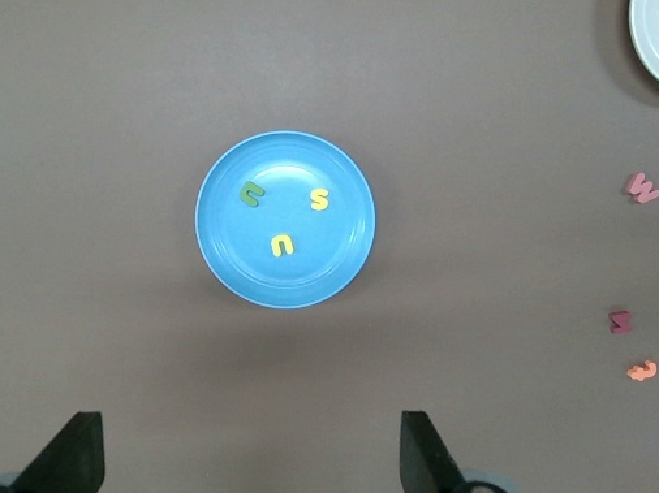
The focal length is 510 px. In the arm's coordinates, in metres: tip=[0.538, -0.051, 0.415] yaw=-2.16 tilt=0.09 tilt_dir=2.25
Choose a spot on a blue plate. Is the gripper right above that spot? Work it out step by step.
Blue plate: at (285, 203)
Where the gripper would land: (286, 223)
Error right in the image ≈ 0.000 m
Error up in the image ≈ 0.023 m
Image right, in the arm's axes = (cos(yaw), sin(yaw)) = (cos(-2.16), sin(-2.16)) = (-0.556, -0.831)
Image up, in the arm's axes = (-sin(yaw), cos(yaw)) = (0.831, -0.556)
Move = error right × image right + error up × image up = 0.000 × (-0.556, -0.831) + 0.023 × (0.831, -0.556) = (0.019, -0.013) m
New position = tip + move = (0.538, -0.051) + (0.019, -0.013) = (0.557, -0.064) m
Distance to move = √(0.019² + (-0.013)²) = 0.023 m
Lined up (within 0.02 m)? 0.023 ≥ 0.02, so no
